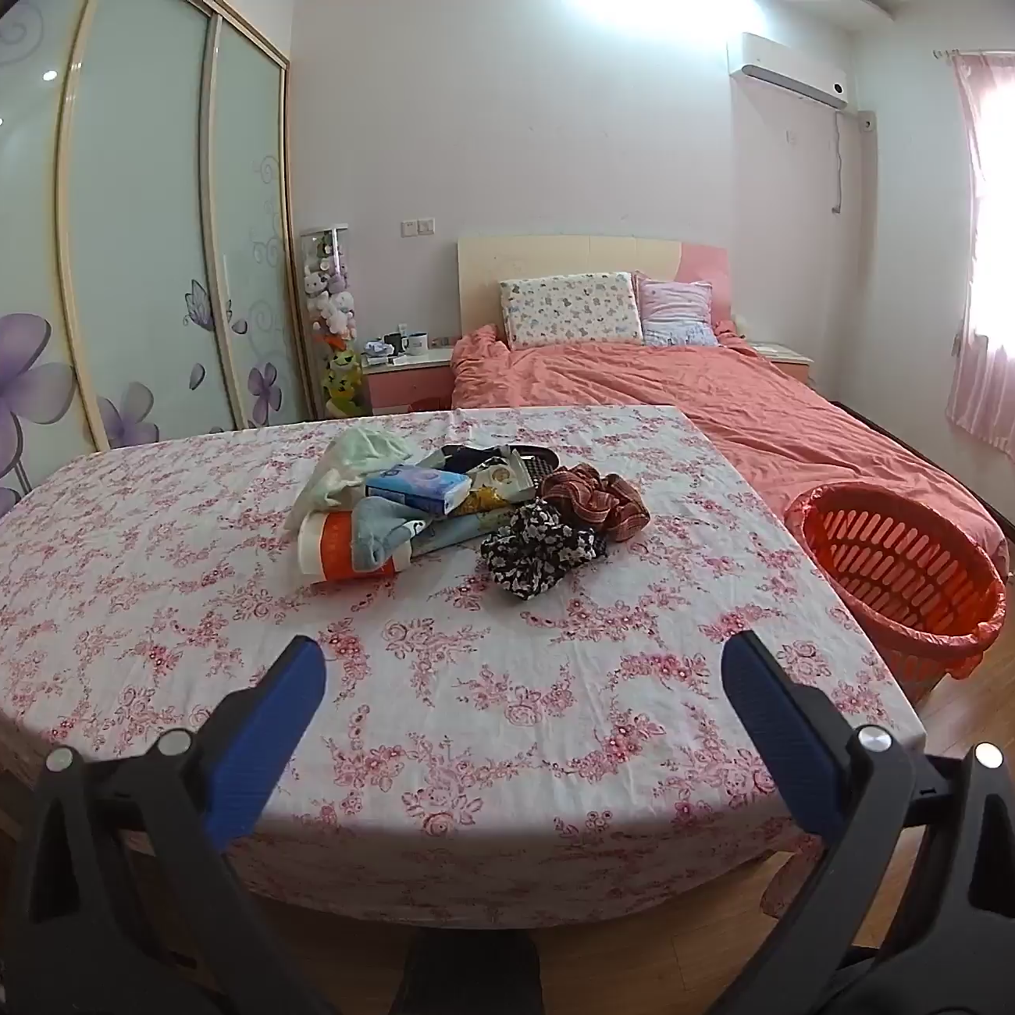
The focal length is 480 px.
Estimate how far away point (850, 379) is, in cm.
265.5
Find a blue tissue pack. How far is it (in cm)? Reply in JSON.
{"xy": [420, 489], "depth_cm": 36.3}
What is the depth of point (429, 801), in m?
0.205
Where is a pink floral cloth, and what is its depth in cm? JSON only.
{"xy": [451, 742], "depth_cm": 23.8}
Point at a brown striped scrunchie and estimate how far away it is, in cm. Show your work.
Location: (596, 500)
Endpoints: (545, 479), (647, 522)
Size in the image = sqrt((647 - 545)**2 + (522 - 479)**2) = 111 px
Actual size ~ 9.4 cm
Depth = focal length * actual size / size in the image = 480 * 9.4 / 111 = 40.6 cm
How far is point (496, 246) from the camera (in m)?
2.120
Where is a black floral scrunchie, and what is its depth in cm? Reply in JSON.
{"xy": [537, 547], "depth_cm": 34.3}
